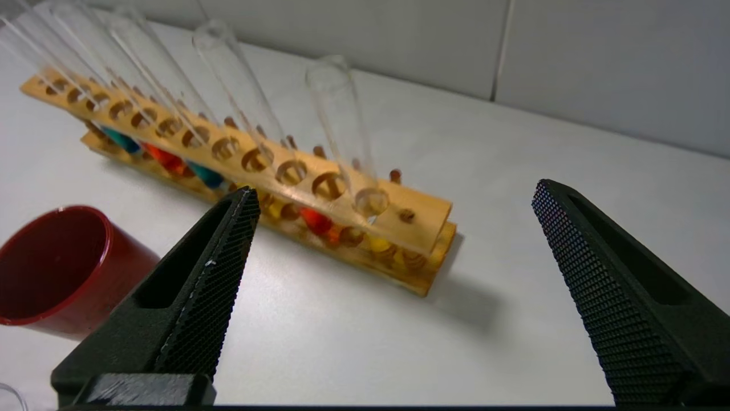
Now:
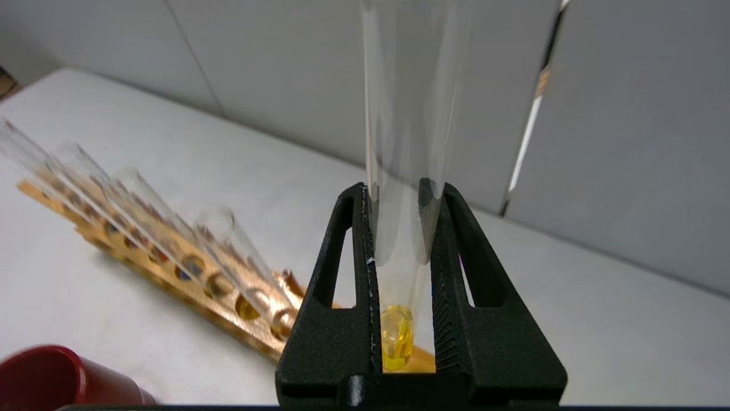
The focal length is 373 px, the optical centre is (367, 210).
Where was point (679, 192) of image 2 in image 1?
[659, 39]
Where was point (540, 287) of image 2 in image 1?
[528, 159]
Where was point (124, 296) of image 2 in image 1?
[134, 193]
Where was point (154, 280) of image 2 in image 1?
[161, 175]
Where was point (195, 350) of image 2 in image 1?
hidden
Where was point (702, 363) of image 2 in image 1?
[675, 210]
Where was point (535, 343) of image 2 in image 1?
on the gripper
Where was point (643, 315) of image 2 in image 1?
[624, 175]
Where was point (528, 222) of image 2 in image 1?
[518, 104]
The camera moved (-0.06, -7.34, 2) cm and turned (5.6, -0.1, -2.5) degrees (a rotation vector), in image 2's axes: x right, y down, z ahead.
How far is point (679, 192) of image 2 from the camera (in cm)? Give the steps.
Match in image 1: (659, 39)
Lens distortion: small
Without the rotation = (659, 39) rotated by (-5.6, 0.1, 2.5) degrees = (655, 93)
Shift in y = 93 − 192 = -99 px
Pixels from centre = 93 − 210 = -117 px
Depth = (focal length × move down − pixels from centre × move ahead) / shift = (373 × (-7.34) − (-117) × 2) / (-99) = (-2737.82 − (-234)) / (-99) = -2503.82 / (-99) = 25.3 cm
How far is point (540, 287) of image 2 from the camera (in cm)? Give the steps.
Match in image 1: (528, 159)
Lens distortion: small
Without the rotation = (528, 159) rotated by (-5.6, 0.1, 2.5) degrees = (529, 203)
Shift in y = 203 − 287 = -84 px
Pixels from centre = 203 − 210 = -7 px
Depth = (focal length × move down − pixels from centre × move ahead) / shift = (373 × (-7.34) − (-7) × 2) / (-84) = (-2737.82 − (-14)) / (-84) = -2723.82 / (-84) = 32.4 cm
